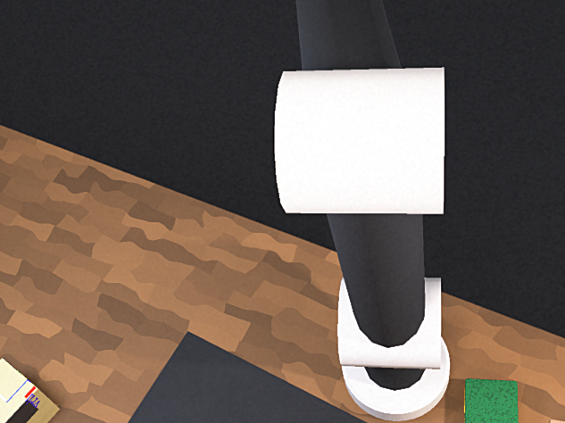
I'd like the distance from the camera to the surface at [323, 314]. Give it in centimetres. Use a full sentence.
Answer:
The camera's distance to the surface at [323, 314] comes out to 115.3 centimeters.
is the camera less than 200 centimeters away from the sponge at [491, 421]
Answer yes or no.
Answer:
yes
How much distance separates the camera from the surface at [289, 136]? Give it in centimetres. Use a full sentence.
Answer:
Relative to the camera, the surface at [289, 136] sits at a depth of 56.9 centimeters.
Estimate depth: the surface at [355, 163]. Give it in centimetres. Use a full sentence.
Answer:
The distance between the lens and the surface at [355, 163] is 56.5 centimeters.
checking depth order, the surface at [14, 97] or the surface at [389, 164] nearer the camera? Use a full sentence.
Answer:
For the surface at [14, 97] versus the surface at [389, 164], closer to the camera is the surface at [389, 164].
What is the depth value of the surface at [48, 128]? Give it in centimetres. Use a full sentence.
Answer:
The surface at [48, 128] lies at roughly 234.1 centimeters from the camera.
